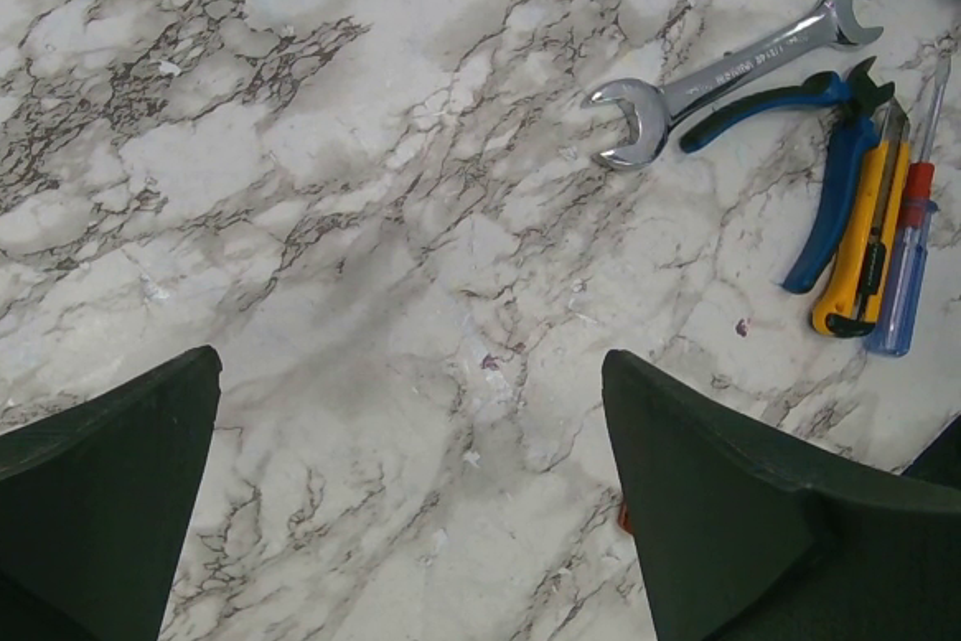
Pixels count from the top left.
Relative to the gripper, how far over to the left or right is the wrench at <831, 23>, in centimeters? Best guess: 24.1 cm right.
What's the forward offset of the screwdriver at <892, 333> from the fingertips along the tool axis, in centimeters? That'd be 13.5 cm.
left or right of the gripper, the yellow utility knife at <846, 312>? I'm going with right.
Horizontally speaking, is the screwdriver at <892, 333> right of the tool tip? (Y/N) Y
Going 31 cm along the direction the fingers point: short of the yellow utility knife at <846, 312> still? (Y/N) N
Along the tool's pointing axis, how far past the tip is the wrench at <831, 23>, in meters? I'd say 0.282 m.
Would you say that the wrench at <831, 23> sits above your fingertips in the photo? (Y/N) Y.
